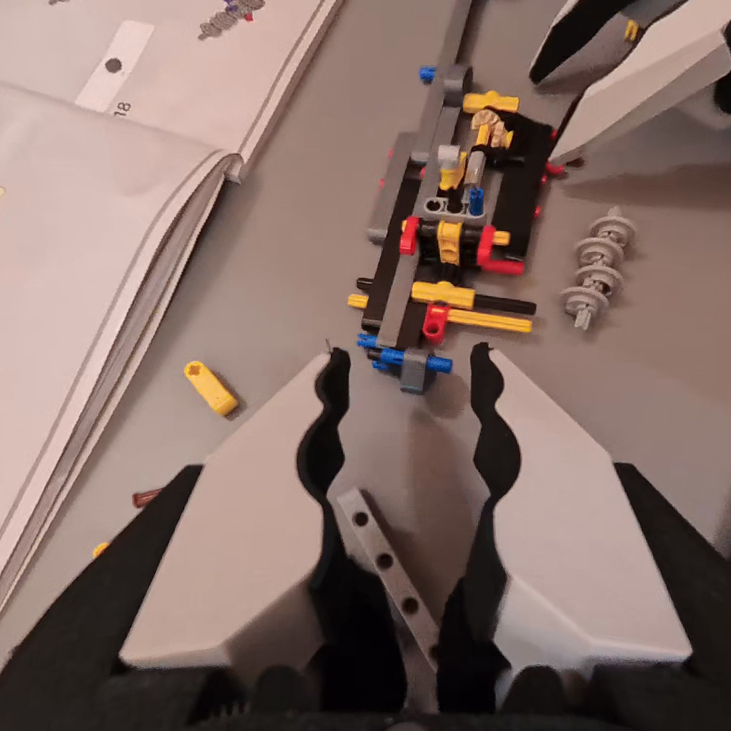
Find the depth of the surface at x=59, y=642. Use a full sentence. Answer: Along the camera's viewing axis, the surface at x=59, y=642 is 2.6 inches out.
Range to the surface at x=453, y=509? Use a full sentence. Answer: The scene depth at the surface at x=453, y=509 is 6.6 inches.
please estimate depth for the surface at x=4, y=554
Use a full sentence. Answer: The surface at x=4, y=554 has a depth from the camera of 7.0 inches.
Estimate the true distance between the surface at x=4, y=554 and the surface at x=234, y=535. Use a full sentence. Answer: In the real scene, the surface at x=4, y=554 and the surface at x=234, y=535 are separated by 5.8 inches, point to point.
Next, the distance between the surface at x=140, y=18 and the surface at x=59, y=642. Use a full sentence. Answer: The surface at x=59, y=642 lies at a distance from the surface at x=140, y=18 of about 11.9 inches.
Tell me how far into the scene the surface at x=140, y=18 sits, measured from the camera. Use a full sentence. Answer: The surface at x=140, y=18 appears at a camera distance of 10.9 inches.
